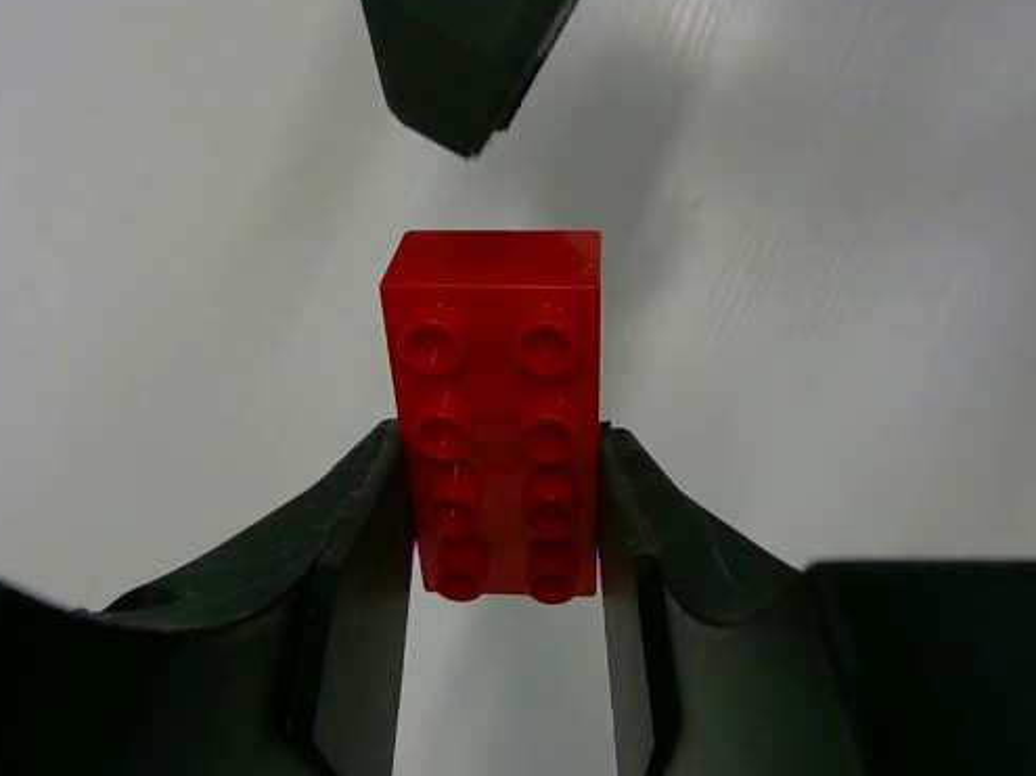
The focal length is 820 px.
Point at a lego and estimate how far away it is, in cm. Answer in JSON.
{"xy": [492, 310], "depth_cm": 11.5}
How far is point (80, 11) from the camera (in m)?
0.38
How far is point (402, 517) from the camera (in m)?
0.12
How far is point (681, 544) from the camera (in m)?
0.09
